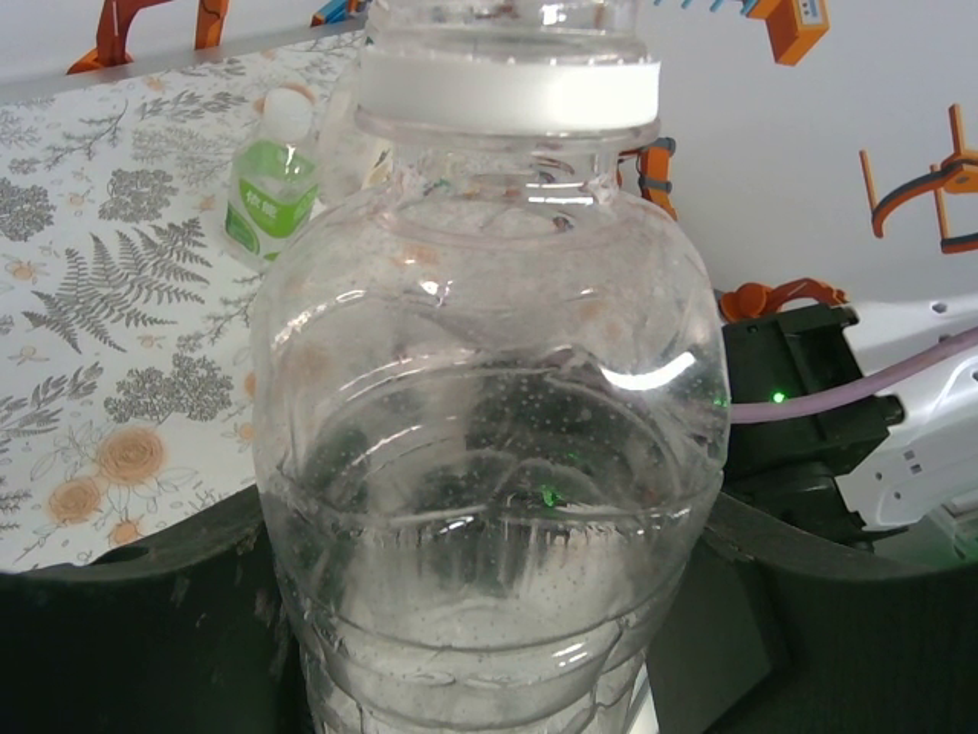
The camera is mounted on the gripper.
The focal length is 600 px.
Wider than 5 centimetres? I mean the white cap near (286, 118). (Y/N) N
The white cap near (286, 118) — depth? 41.4 centimetres
From the camera, how far is the green label near (277, 217)? 46.5 centimetres
